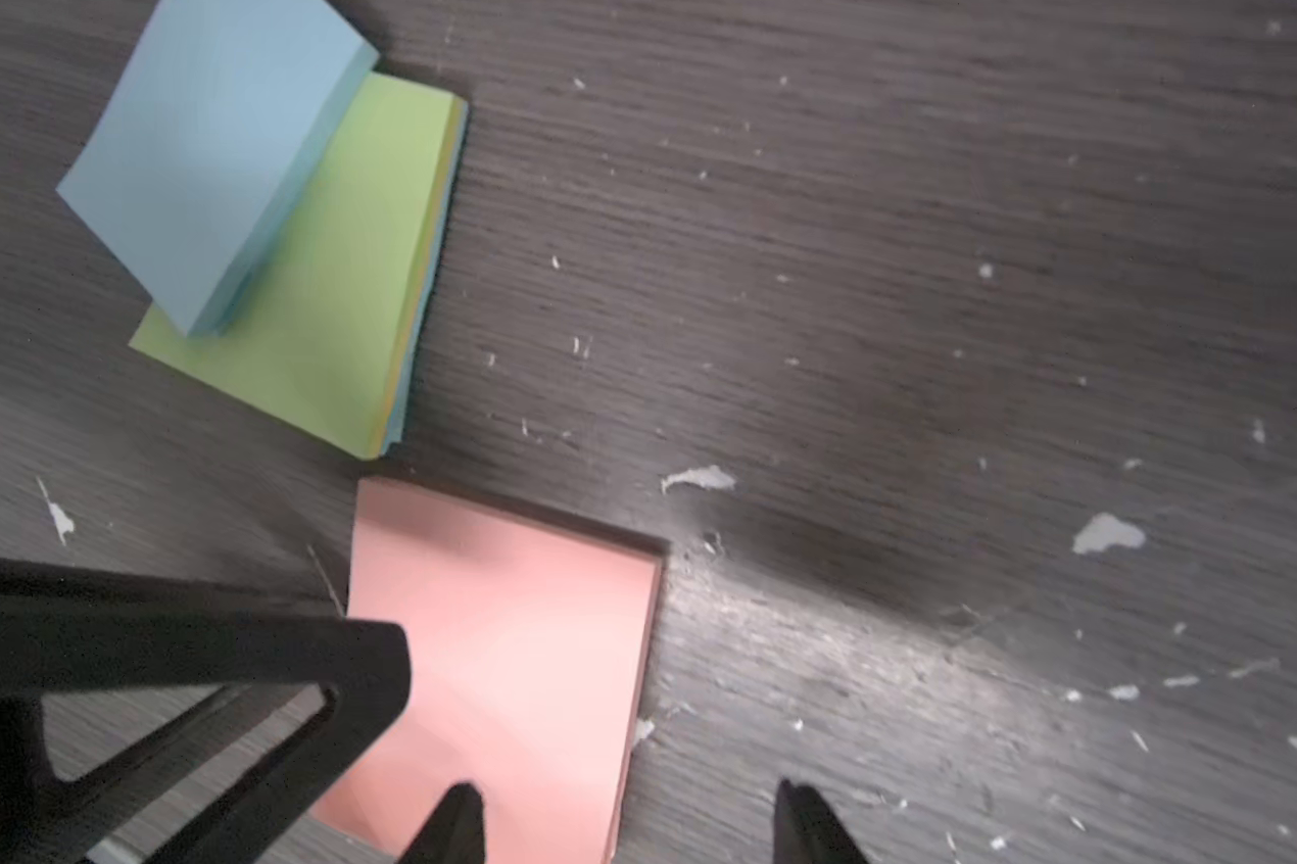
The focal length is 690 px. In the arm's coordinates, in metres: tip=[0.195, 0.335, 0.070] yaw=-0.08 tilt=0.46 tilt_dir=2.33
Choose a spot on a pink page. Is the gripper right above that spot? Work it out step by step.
Pink page: at (524, 605)
Where the gripper would land: (737, 636)
Gap right in the image ≈ -0.047 m
Gap up in the image ≈ 0.003 m
Image right, in the arm's axes = (cos(yaw), sin(yaw)) = (cos(-0.08), sin(-0.08)) = (0.997, -0.080)
Image up, in the arm's axes = (-sin(yaw), cos(yaw)) = (0.080, 0.997)
Move = gap right × image right + gap up × image up = -0.047 × (0.997, -0.080) + 0.003 × (0.080, 0.997) = (-0.047, 0.007) m
New position = tip + move = (0.195, 0.335) + (-0.047, 0.007) = (0.148, 0.342) m
Length of the move = √((-0.047)² + 0.007²) = 0.048 m
Lined up (within 0.02 m)? 0.048 ≥ 0.02, so no
